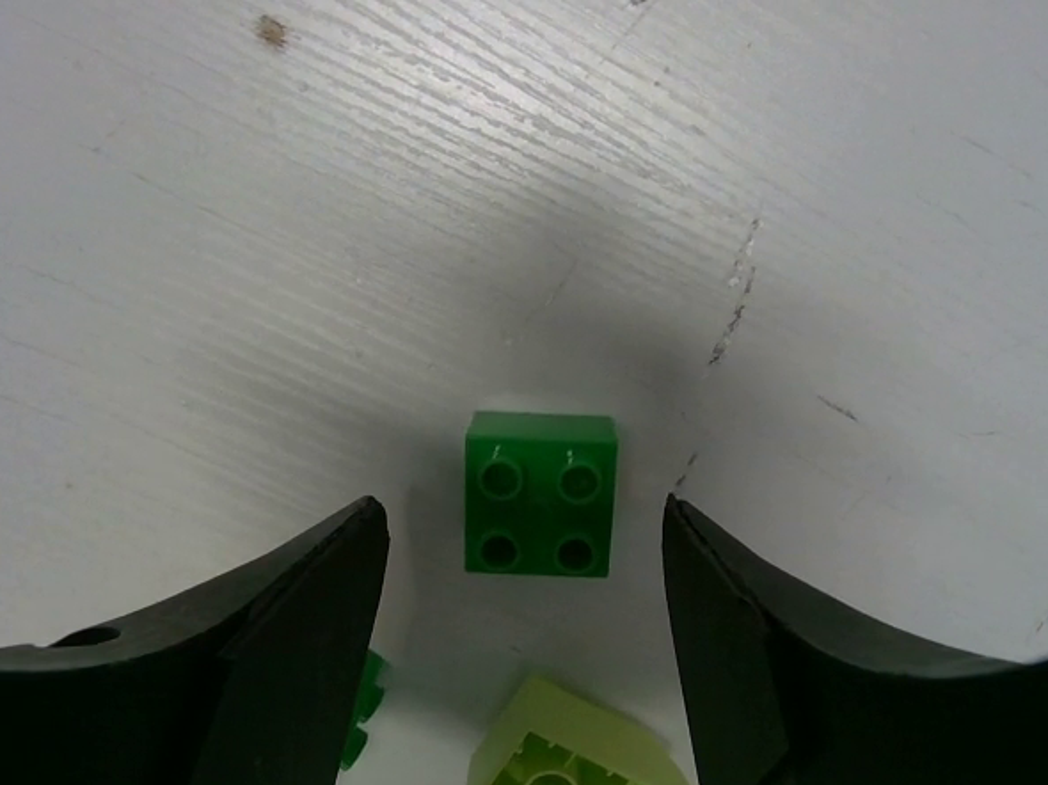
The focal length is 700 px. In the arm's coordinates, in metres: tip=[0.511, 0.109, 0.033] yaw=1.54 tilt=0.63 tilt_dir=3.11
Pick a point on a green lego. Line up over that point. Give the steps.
Green lego: pixel (539, 469)
Going straight down, the gripper lands at: (523, 514)
Gap right in the image ≈ 0.003 m
Gap up in the image ≈ 0.011 m
Image right, in the arm's axes = (cos(yaw), sin(yaw)) = (cos(1.54), sin(1.54)) = (0.031, 1.000)
Image up, in the arm's axes = (-sin(yaw), cos(yaw)) = (-1.000, 0.031)
Move = gap right × image right + gap up × image up = 0.003 × (0.031, 1.000) + 0.011 × (-1.000, 0.031) = (-0.011, 0.003) m
Goal = tip + move = (0.511, 0.109) + (-0.011, 0.003) = (0.500, 0.112) m
Distance to move = √((-0.011)² + 0.003²) = 0.011 m
Lined up to begin with (within 0.02 m)? 0.011 < 0.02, so yes
